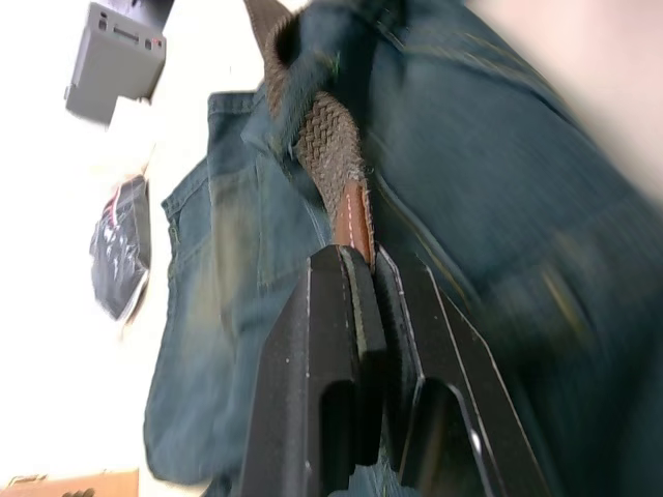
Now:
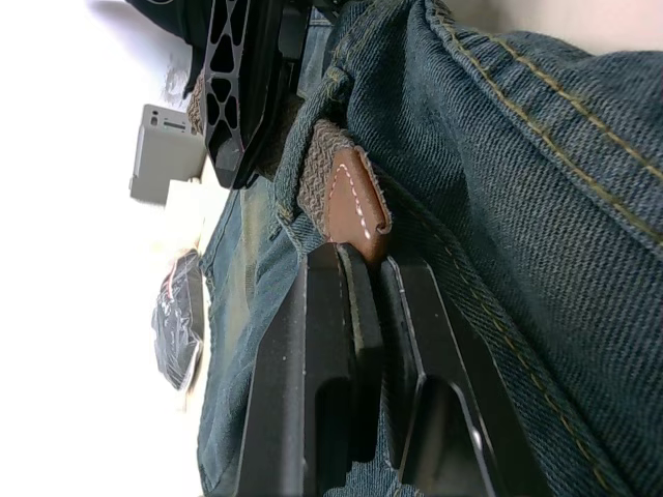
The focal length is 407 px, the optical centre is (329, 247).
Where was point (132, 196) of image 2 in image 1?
[68, 108]
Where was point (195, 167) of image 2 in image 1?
[146, 86]
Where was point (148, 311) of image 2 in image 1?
[84, 236]
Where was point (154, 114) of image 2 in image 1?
[103, 16]
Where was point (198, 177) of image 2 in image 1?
[148, 98]
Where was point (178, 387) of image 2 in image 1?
[118, 316]
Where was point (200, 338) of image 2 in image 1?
[147, 267]
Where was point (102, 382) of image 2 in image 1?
[29, 306]
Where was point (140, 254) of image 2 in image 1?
[76, 174]
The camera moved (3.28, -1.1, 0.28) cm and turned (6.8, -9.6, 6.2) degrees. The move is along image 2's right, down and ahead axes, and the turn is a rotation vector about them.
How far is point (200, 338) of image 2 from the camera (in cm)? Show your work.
In image 1: (147, 267)
Lens distortion: small
Corrected for the turn = (147, 267) rotated by (-6.8, 9.6, -6.2) degrees = (227, 329)
Parallax in x = 227 - 200 = 27 px
Pixels from centre = 227 - 329 = -102 px
Depth = (focal length * move right - pixels from centre * move ahead) / parallax = (407 * 3.28 - (-102) * 0.28) / 27 = (1334.96 - (-28.56)) / 27 = 1363.52 / 27 = 50.5 cm
